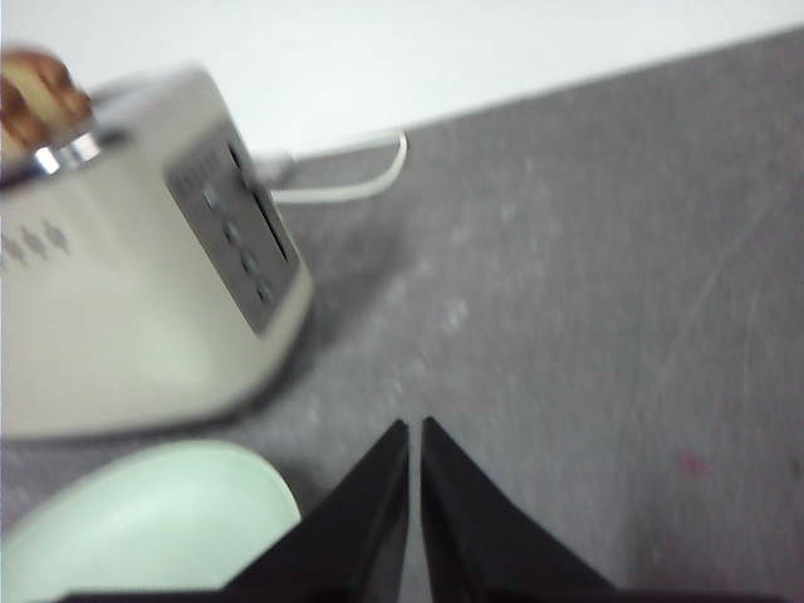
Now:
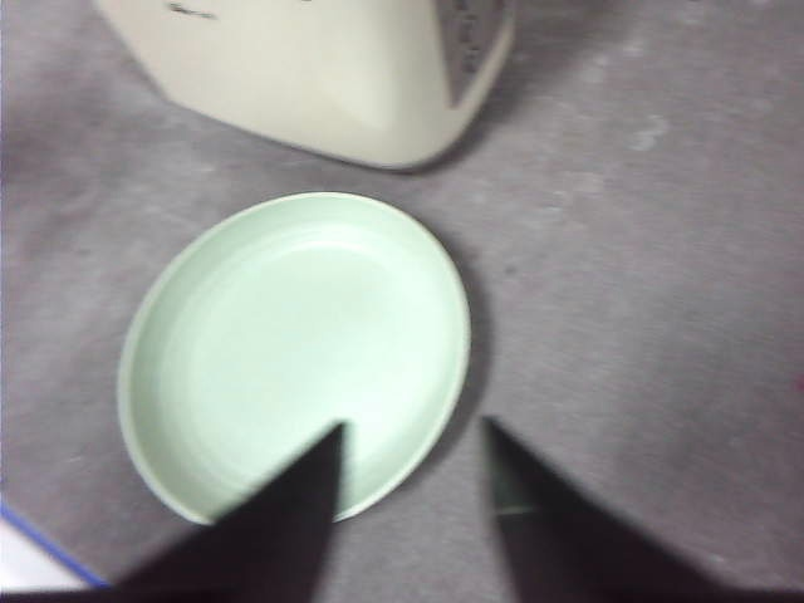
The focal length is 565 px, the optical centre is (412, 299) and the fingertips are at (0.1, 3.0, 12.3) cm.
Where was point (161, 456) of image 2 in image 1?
out of view
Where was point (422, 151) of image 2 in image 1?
[240, 383]
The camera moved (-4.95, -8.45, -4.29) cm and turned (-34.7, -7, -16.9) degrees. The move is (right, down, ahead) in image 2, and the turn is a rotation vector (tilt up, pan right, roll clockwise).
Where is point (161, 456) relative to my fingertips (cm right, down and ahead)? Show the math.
Match in image 1: out of view, so can't triangulate
Depth by eye ≈ 31.2 cm
Right of the camera ≈ -13.7 cm
Down from the camera ≈ 8.6 cm
Offset = (right, down, depth) - fingertips = (-13.7, 8.6, 31.2) - (0.1, 3.0, 12.3) = (-13.8, 5.6, 18.9) cm
Between the fingers? no
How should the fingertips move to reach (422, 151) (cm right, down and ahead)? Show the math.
Match in image 1: (240, 383)
Lens distortion: small
With the camera's turn undone = (240, 383) rotated by (34.7, 7, 16.9) degrees = (334, -23)
Disparity in y = -23 - 151 = -174 px
Pixels from centre = -23 - 299 = -322 px
Depth = (focal length · move down - pixels from centre · move ahead) / disparity = (565 · (-8.45) - (-322) · (-4.29)) / (-174) = (-4774.25 - 1381.38) / (-174) = -6155.63 / (-174) = 35.4 cm
Right of the camera = (x - centre x) · depth / focal length = (422 - 412) · 35.4 / 565 = 0.6 cm
Down from the camera = (y - centre y) · depth / focal length = (151 - 299) · 35.4 / 565 = -9.3 cm
Offset = (right, down, depth) - fingertips = (0.6, -9.3, 35.4) - (0.1, 3.0, 12.3) = (0.5, -12.3, 23.1) cm
Between the fingers? no
